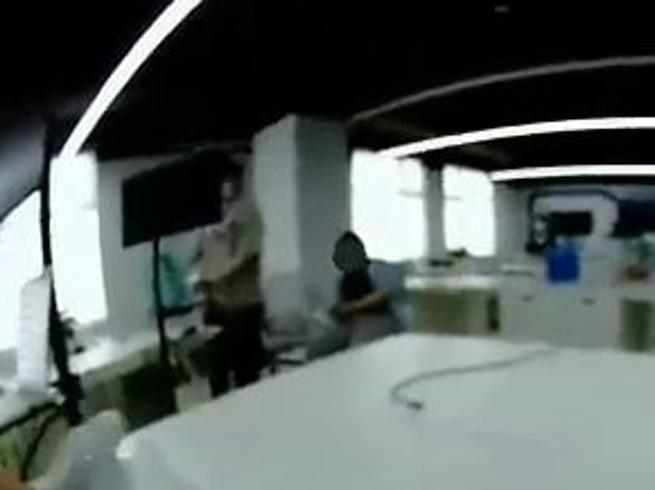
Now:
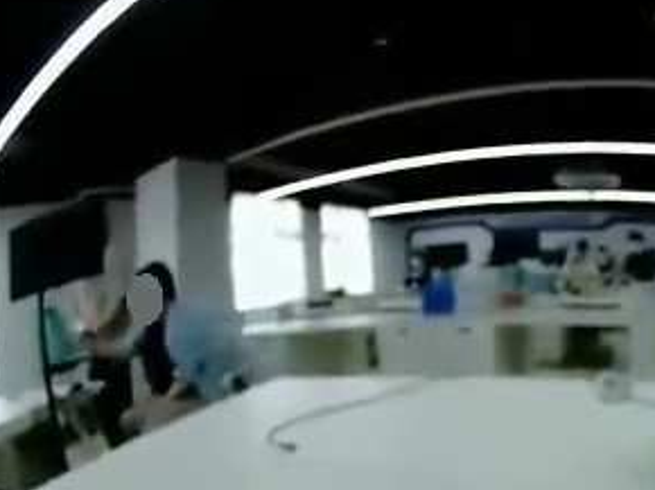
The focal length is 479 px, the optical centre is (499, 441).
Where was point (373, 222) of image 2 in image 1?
[497, 185]
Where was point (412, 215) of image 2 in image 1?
[535, 181]
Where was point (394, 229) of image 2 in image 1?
[517, 193]
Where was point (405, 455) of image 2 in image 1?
[534, 423]
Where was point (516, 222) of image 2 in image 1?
[640, 195]
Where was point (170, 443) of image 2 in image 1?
[289, 391]
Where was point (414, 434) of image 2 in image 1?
[543, 402]
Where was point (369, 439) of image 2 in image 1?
[497, 403]
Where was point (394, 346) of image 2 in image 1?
[516, 311]
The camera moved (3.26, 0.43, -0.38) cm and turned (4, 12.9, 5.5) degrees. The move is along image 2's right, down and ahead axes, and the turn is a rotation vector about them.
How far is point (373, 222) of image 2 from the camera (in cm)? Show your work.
Same point in image 1: (497, 185)
Lens distortion: too large to triangulate
Depth by eye ≈ 485.9 cm
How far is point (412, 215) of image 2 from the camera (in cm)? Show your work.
Same point in image 1: (535, 181)
Lens distortion: too large to triangulate
Depth by eye ≈ 483.0 cm
